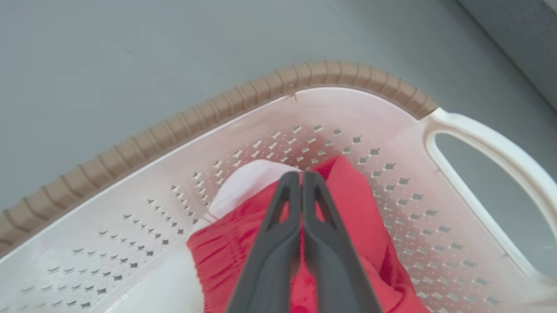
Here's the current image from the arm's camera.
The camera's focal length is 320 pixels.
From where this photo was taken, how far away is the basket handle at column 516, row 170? 0.129 meters
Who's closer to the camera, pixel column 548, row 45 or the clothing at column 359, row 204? The clothing at column 359, row 204
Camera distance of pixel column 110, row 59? 0.282 meters
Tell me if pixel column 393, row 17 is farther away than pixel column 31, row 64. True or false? True
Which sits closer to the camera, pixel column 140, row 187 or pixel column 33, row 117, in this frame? Pixel column 140, row 187
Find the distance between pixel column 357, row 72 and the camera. 0.137 meters
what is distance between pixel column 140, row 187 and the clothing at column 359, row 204 0.116 meters
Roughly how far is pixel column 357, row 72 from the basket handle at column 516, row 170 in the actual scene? 0.081 meters
